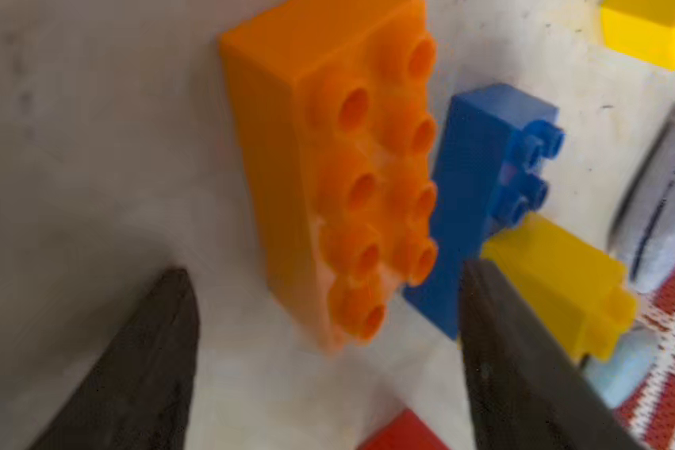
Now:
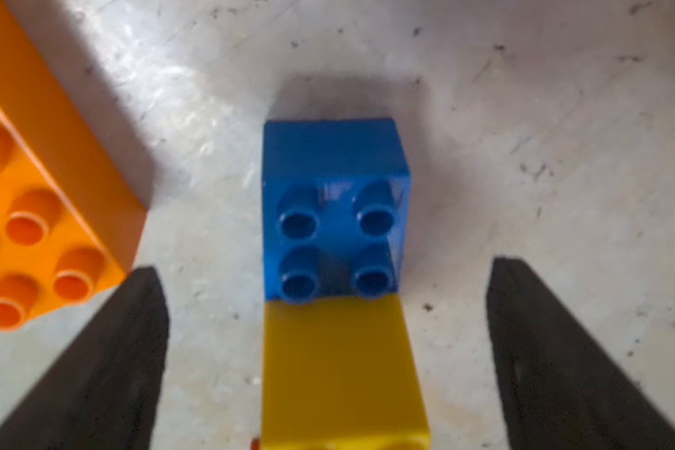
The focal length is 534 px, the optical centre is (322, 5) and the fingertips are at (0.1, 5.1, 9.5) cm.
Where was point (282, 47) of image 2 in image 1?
[477, 26]
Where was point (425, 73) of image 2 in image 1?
[522, 43]
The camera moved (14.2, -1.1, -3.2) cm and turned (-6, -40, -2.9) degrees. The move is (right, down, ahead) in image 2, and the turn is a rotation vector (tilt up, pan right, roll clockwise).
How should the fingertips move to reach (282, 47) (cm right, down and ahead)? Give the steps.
Same point in image 1: (477, 26)
Lens distortion: small
With the camera's turn undone = (477, 26) rotated by (6, 40, 2.9) degrees = (1119, -10)
Shift in x = 1119 - 282 = 837 px
Pixels from centre = 1119 - 322 = 797 px
Depth = (focal length * move right - pixels from centre * move ahead) / shift = (534 * 14.2 - 797 * (-3.2)) / 837 = (7582.8 - (-2550.4)) / 837 = 10133.2 / 837 = 12.1 cm
Right of the camera = (x - centre x) * depth / focal length = (282 - 322) * 12.1 / 534 = -0.9 cm
Down from the camera = (y - centre y) * depth / focal length = (47 - 5) * 12.1 / 534 = 1.0 cm
From the fingertips = (right, down, depth) - fingertips = (-0.9, 1.0, 12.1) - (0.1, 5.1, 9.5) = (-1.0, -4.1, 2.6) cm
Between the fingers? no
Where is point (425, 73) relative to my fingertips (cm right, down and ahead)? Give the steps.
Same point in image 1: (522, 43)
Lens distortion: small
With the camera's turn undone = (522, 43) rotated by (6, 40, 2.9) degrees = (1259, 27)
Shift in x = 1259 - 425 = 834 px
Pixels from centre = 1259 - 322 = 937 px
Depth = (focal length * move right - pixels from centre * move ahead) / shift = (534 * 14.2 - 937 * (-3.2)) / 834 = (7582.8 - (-2998.4)) / 834 = 10581.2 / 834 = 12.7 cm
Right of the camera = (x - centre x) * depth / focal length = (425 - 322) * 12.7 / 534 = 2.4 cm
Down from the camera = (y - centre y) * depth / focal length = (73 - 5) * 12.7 / 534 = 1.6 cm
From the fingertips = (right, down, depth) - fingertips = (2.4, 1.6, 12.7) - (0.1, 5.1, 9.5) = (2.3, -3.5, 3.2) cm
Between the fingers? no
